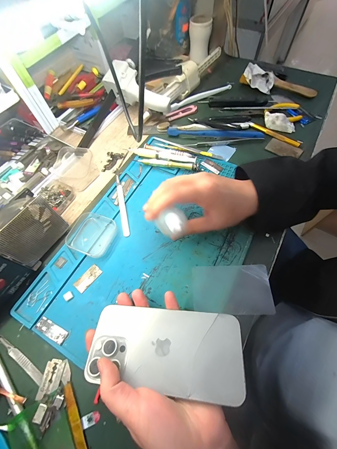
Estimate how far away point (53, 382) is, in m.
0.231
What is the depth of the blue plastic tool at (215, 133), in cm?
39.9
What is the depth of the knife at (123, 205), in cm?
34.1
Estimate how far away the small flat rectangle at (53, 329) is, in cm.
25.5
